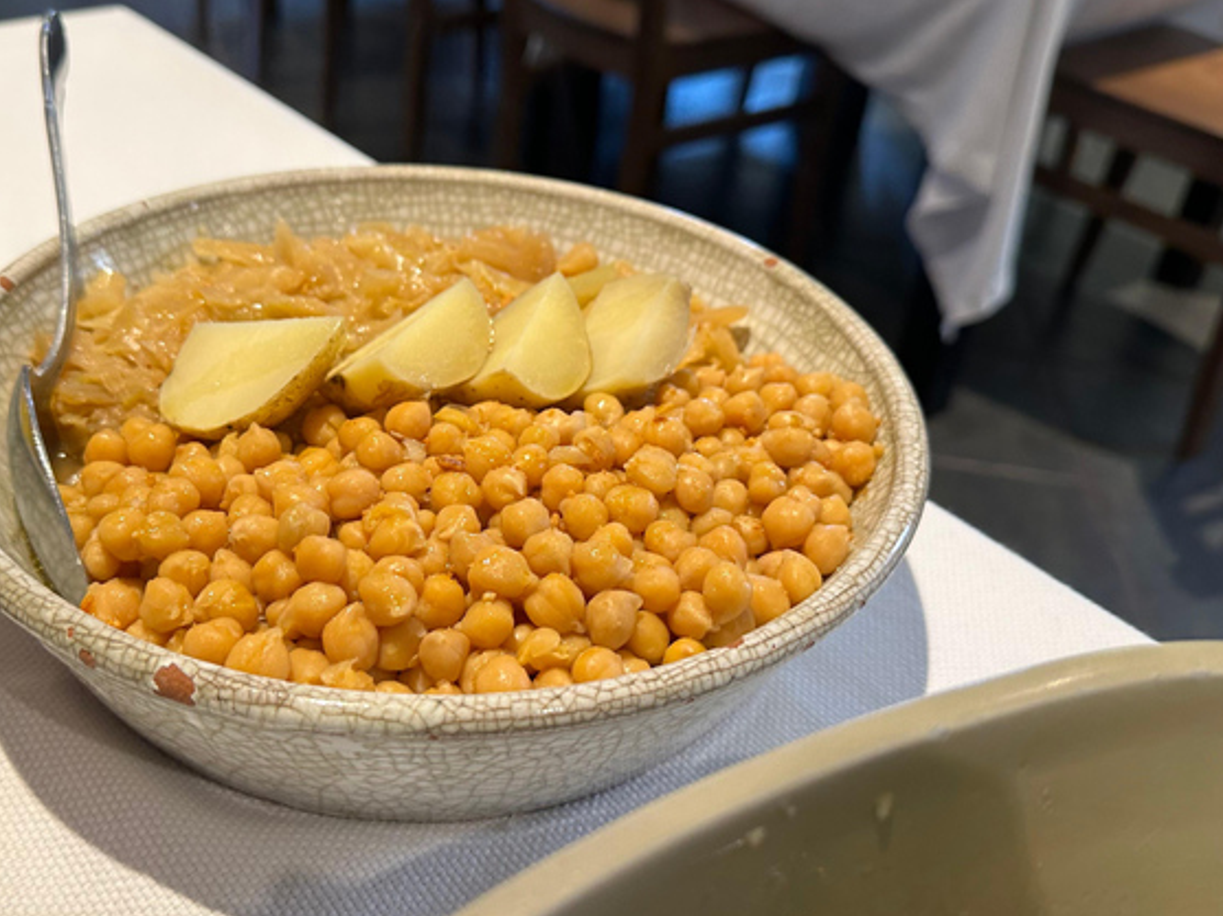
### The pile of chickpeas, length end to end? Give it in centimeters. Reply in plain English.
The longest side of the pile of chickpeas is approximately 19.7 centimetres.

### The potato wedge @ (x=247, y=372) is how far from the camera? Give it in centimeters. Reply in plain English.
The estimated depth of the potato wedge @ (x=247, y=372) from the camera is 39.3 centimetres.

### The potato wedge @ (x=247, y=372) length? Give it in centimeters. Reply in plain English.
The length of the potato wedge @ (x=247, y=372) is about 5.4 centimetres.

